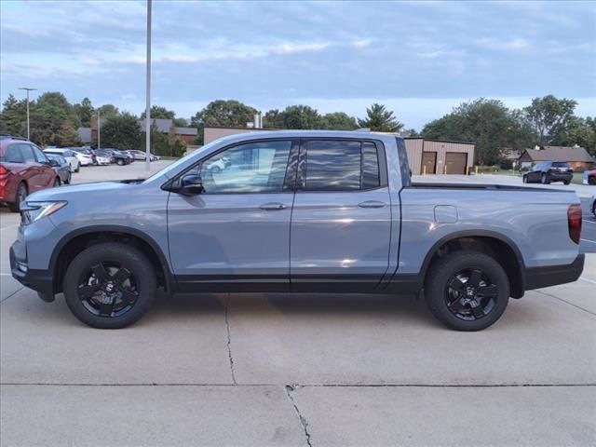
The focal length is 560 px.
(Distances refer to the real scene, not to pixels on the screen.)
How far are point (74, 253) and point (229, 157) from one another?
172cm

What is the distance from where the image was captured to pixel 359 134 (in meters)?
5.34

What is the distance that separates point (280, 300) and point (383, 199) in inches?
71.4

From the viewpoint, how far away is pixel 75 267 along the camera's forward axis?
4.96 metres

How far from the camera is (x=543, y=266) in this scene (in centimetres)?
527

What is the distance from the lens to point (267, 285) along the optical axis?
5.10m

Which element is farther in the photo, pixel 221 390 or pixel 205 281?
pixel 205 281

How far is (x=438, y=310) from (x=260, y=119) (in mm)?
38302

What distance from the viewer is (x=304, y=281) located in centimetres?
510

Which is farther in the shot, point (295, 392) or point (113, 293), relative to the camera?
point (113, 293)

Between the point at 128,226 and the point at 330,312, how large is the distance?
7.31ft

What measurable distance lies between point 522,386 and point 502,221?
1613 millimetres

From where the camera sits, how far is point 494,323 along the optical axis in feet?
17.8

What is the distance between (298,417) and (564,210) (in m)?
3.34

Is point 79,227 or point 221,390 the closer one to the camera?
point 221,390

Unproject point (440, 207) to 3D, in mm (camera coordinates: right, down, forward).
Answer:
(1315, -150, 5121)

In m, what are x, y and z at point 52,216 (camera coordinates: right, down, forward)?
(-2.19, -0.06, 4.98)

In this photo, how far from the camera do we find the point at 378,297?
643cm

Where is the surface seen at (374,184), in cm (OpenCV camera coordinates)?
(72, -36, 519)

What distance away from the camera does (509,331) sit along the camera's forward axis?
5.36 metres

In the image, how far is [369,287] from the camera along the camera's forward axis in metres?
5.19
